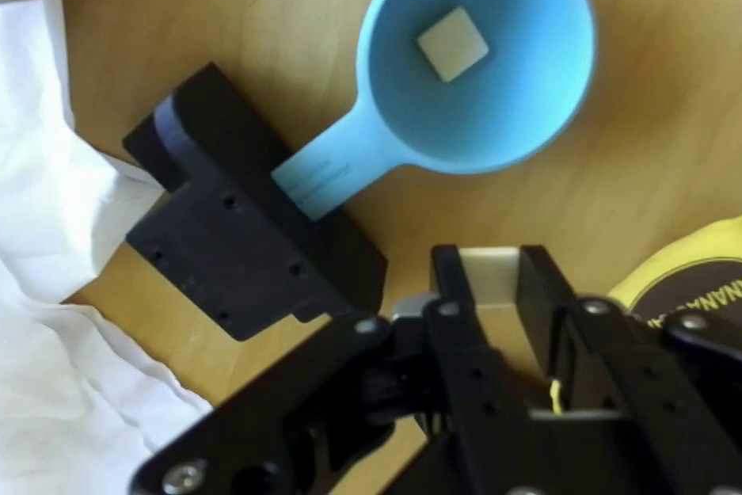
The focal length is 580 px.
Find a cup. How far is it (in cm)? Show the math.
Location: (466, 125)
Endpoints: (359, 41), (542, 147)
Size in the image = √((542 - 359)² + (147 - 41)²) = 211 px
True size ≈ 6.5 cm
Depth = focal length · true size / size in the image = 580 · 6.5 / 211 = 17.9 cm
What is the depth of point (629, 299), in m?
0.222
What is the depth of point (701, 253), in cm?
21.4
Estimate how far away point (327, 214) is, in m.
0.211
